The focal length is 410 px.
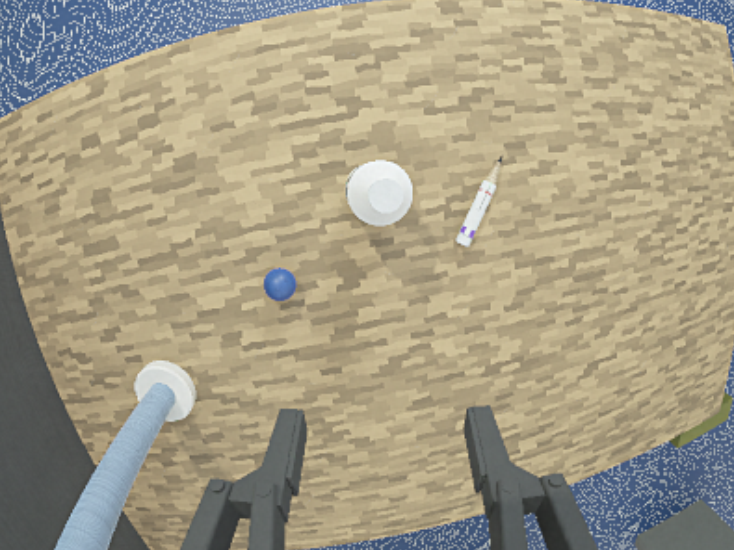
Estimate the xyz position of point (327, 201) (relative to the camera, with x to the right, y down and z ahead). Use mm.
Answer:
(-47, -87, 486)

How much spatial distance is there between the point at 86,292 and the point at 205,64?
0.345 metres

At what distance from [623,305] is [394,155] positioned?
42.1 centimetres

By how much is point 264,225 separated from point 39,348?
1.395 ft

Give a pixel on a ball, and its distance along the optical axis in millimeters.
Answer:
(279,285), 466 millimeters

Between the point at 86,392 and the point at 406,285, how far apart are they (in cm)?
51.5

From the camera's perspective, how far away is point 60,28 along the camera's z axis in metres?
0.928

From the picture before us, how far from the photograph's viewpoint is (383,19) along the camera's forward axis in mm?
436

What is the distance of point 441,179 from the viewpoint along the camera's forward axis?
0.490 meters

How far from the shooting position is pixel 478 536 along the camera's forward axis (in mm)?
1548

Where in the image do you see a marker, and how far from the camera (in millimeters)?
[478, 207], 485 millimeters

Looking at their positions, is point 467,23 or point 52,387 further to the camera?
point 52,387

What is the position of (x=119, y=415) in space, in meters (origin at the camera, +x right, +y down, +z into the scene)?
(-0.383, 0.216, 0.535)

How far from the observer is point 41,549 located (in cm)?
35.6

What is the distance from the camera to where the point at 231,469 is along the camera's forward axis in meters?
0.570

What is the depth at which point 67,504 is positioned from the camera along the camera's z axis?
1.476ft

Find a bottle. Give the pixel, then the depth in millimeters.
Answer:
(380, 192), 350 millimeters

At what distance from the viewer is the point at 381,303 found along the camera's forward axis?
0.523 metres
